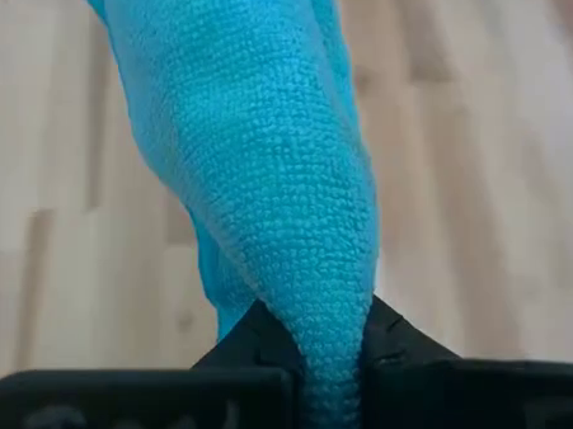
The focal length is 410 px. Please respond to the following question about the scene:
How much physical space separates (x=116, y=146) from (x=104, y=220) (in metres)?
0.05

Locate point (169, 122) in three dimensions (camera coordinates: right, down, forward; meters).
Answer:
(-0.028, -0.022, 0.097)

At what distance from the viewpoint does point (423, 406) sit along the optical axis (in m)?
0.04

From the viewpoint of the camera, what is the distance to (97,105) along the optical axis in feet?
0.90

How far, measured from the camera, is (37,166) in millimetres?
258

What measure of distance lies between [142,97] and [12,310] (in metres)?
0.20

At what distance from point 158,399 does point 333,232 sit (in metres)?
0.05

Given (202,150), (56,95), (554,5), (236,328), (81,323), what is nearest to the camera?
(236,328)

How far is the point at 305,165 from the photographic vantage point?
86 mm

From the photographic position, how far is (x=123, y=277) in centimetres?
24.0

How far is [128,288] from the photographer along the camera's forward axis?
9.37 inches

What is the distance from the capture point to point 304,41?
96 mm

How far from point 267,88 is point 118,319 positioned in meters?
0.19

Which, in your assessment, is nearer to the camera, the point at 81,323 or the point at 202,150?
the point at 202,150

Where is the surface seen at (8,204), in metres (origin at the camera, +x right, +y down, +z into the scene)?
(-0.176, -0.006, 0.248)

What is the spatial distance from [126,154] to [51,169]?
0.161ft

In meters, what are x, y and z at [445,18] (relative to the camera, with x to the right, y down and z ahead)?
(0.124, -0.154, 0.329)

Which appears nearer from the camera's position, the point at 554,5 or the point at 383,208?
the point at 383,208

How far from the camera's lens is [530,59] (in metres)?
0.32

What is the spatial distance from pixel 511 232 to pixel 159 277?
0.735ft

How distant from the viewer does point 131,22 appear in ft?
0.35

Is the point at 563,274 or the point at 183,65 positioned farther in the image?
the point at 563,274

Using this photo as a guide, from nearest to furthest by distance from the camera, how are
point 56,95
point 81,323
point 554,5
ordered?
point 81,323 → point 56,95 → point 554,5
